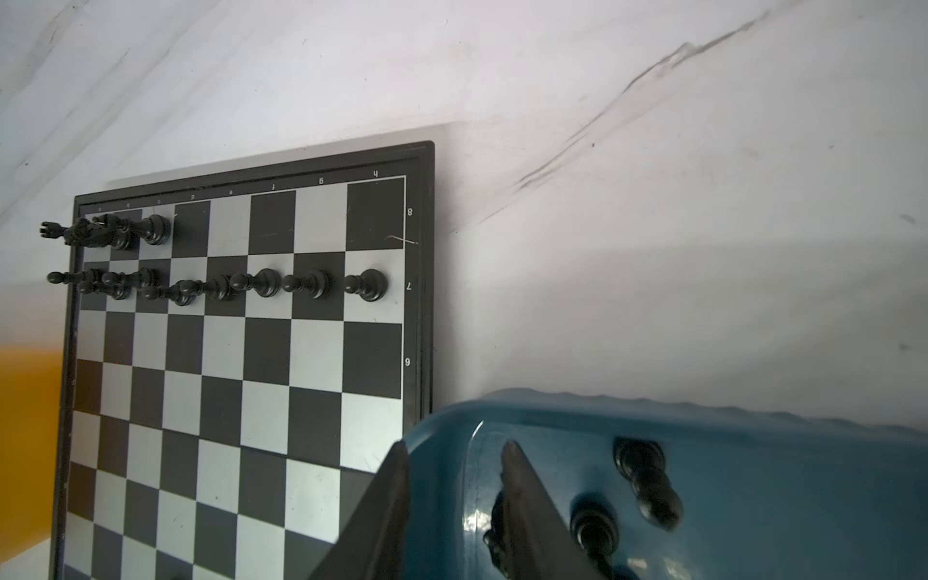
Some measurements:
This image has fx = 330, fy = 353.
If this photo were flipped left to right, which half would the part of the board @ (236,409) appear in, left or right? right
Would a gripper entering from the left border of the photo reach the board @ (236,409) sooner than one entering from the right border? yes
